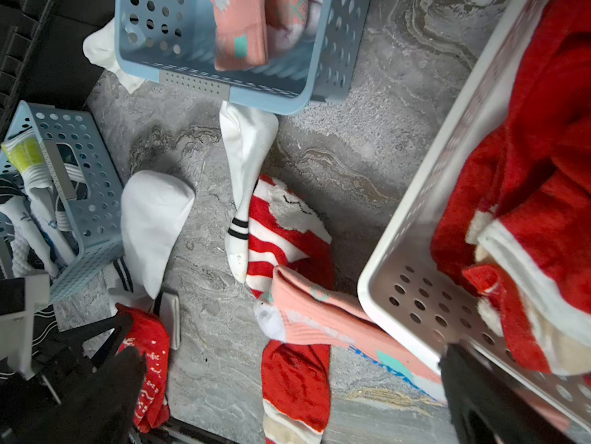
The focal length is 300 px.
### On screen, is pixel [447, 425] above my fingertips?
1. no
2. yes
1. no

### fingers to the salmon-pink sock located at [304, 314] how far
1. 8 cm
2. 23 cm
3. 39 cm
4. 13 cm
4. 13 cm

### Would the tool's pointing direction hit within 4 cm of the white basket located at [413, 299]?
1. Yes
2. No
2. No

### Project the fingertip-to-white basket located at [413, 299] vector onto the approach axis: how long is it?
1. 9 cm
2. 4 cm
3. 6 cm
1. 9 cm

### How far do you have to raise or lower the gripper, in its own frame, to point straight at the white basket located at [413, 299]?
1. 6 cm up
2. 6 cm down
2. 6 cm down

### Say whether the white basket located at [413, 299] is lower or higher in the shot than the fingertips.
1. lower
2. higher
2. higher

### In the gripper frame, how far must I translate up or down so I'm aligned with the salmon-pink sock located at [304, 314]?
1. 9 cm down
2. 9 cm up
1. 9 cm down

